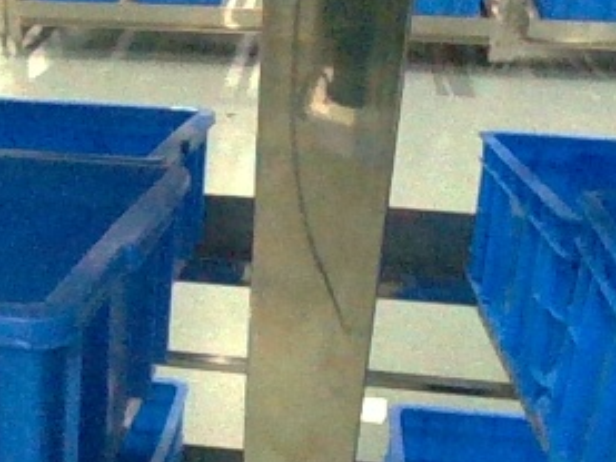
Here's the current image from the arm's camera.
(1) Depth to the point at (341, 283), please. Use centimeters. Roughly is fine.
Solution: 27 centimeters
(2) Identify the one closer to the camera: the point at (525, 234) or the point at (247, 400).
Solution: The point at (247, 400)
(3) depth of the point at (565, 414)
Use centimeters. Roughly is fine.
Solution: 59 centimeters
(4) Out of the point at (392, 38) and the point at (154, 360), which one is the farther away?
Solution: The point at (154, 360)
(5) Next, the distance between the point at (525, 234) and the point at (585, 169). Use centimeters. Roughly is fine.
Solution: 32 centimeters
(6) Can you tell if the point at (585, 169) is more than 59 centimeters away from the camera?
Solution: Yes
